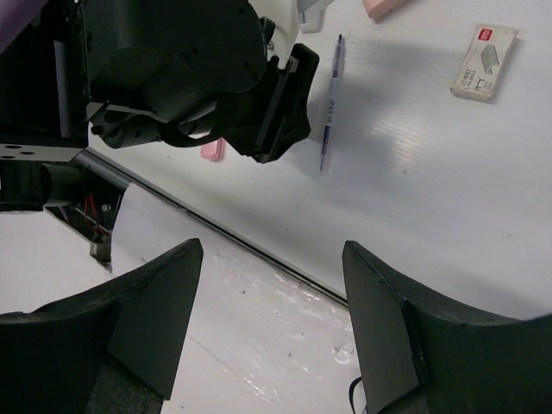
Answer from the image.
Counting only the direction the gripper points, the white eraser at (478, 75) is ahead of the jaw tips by 17.6 cm.
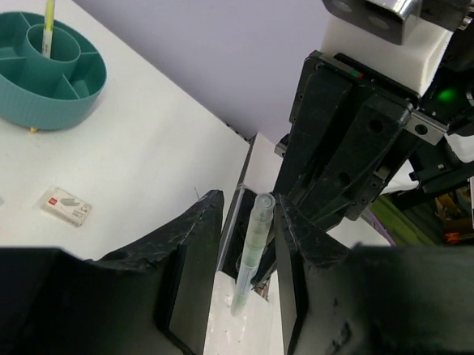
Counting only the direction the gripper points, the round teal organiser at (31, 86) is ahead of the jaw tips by 26.6 cm.
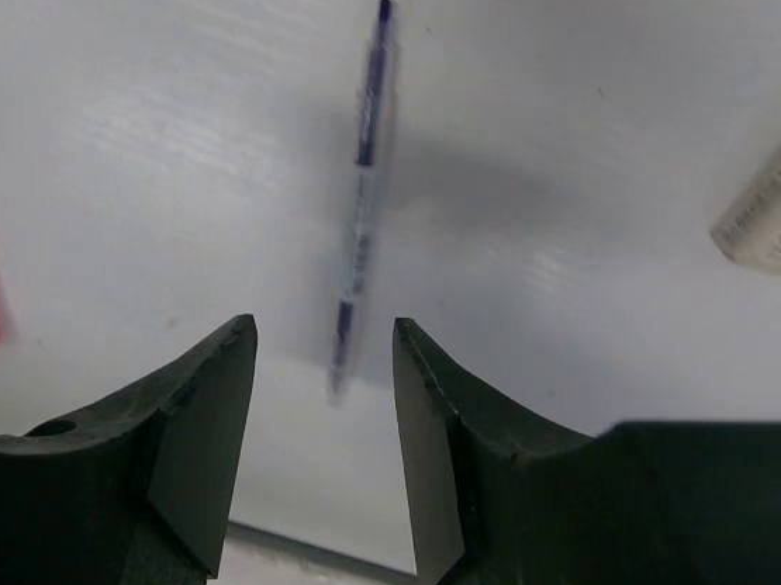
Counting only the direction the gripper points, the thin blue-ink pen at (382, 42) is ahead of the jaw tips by 6.0 cm.
